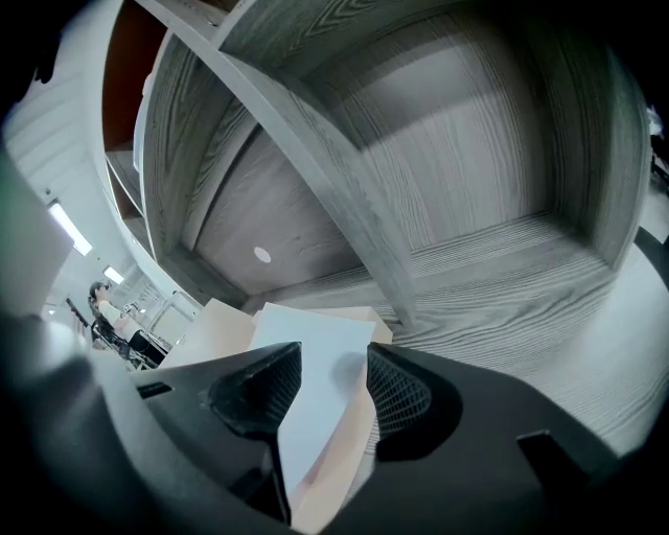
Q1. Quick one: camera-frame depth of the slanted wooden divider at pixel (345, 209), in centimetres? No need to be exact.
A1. About 9 cm.

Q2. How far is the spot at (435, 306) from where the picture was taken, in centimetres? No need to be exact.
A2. 15 cm from the camera.

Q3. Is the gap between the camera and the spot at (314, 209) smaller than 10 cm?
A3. No

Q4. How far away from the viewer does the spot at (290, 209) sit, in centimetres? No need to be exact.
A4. Approximately 25 cm.

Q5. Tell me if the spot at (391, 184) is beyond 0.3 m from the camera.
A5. No

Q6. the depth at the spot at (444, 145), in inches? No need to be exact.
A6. The camera is 5 in from the spot at (444, 145).

